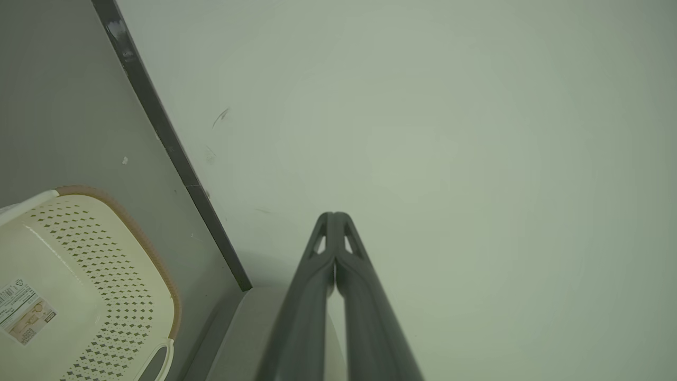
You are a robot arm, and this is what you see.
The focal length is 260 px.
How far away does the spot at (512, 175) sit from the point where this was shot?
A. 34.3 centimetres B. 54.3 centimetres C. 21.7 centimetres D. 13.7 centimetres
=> B
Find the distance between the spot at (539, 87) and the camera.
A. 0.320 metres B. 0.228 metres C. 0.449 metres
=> C
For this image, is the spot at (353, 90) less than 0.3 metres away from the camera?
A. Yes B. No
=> B
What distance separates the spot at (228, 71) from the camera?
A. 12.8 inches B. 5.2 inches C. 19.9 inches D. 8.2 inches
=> C
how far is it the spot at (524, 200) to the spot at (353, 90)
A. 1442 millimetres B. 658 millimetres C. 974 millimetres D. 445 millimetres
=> D
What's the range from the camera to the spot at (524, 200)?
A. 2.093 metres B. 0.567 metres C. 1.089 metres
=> B
